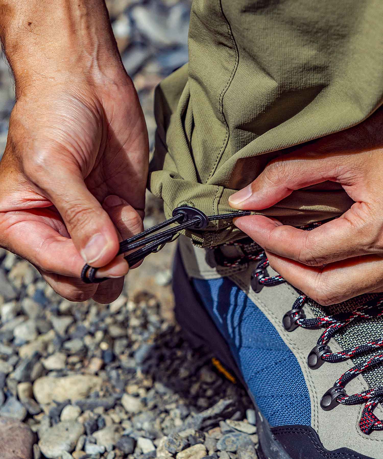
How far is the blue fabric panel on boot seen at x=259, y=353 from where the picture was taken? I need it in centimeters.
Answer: Approximately 40.9 centimeters.
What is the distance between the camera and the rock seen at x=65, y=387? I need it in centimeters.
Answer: Estimated at 46.3 centimeters.
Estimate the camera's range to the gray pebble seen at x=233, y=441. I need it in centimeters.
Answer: Around 41.4 centimeters.
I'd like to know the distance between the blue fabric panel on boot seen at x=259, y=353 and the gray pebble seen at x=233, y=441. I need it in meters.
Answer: Just about 0.060 meters.
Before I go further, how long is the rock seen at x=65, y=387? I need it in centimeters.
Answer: My estimate is 5.0 centimeters.
